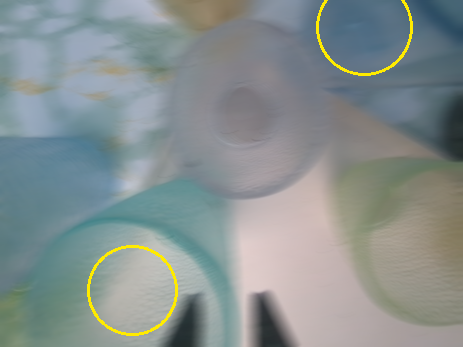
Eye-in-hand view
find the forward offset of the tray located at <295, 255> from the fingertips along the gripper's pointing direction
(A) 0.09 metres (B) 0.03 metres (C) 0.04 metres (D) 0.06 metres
A
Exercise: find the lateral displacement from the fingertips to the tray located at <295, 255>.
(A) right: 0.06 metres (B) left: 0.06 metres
A
